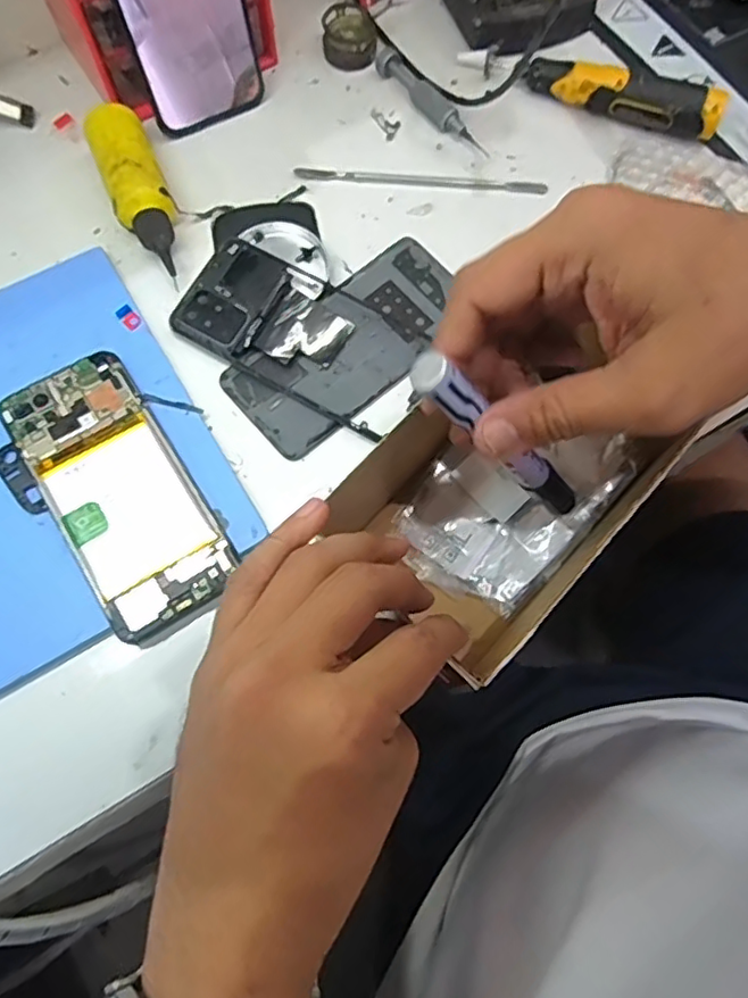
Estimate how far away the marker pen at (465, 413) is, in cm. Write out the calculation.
Edges: (415, 361), (575, 505)
Physical size parallel to the image plane ≈ 9.1 cm
Apparent size = √((575 - 415)² + (505 - 361)²) = 215 px
Focal length ≈ 660 px
Depth = focal length × physical size / apparent size = 660 × 9.1 / 215 = 27.9 cm
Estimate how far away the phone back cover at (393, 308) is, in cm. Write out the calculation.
Edges: (255, 426), (450, 274)
Physical size parallel to the image plane ≈ 14.9 cm
Apparent size = √((450 - 255)² + (426 - 274)²) = 247 px
Depth = focal length × physical size / apparent size = 660 × 14.9 / 247 = 39.8 cm
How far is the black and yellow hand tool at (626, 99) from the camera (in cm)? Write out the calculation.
Edges: (524, 74), (723, 116)
Physical size parallel to the image plane ≈ 14.0 cm
Apparent size = √((723 - 524)² + (116 - 74)²) = 203 px
Depth = focal length × physical size / apparent size = 660 × 14.0 / 203 = 45.5 cm
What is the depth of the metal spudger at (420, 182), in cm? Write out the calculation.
Edges: (292, 172), (548, 188)
Physical size parallel to the image plane ≈ 17.2 cm
Apparent size = √((548 - 292)² + (188 - 172)²) = 256 px
Depth = focal length × physical size / apparent size = 660 × 17.2 / 256 = 44.3 cm
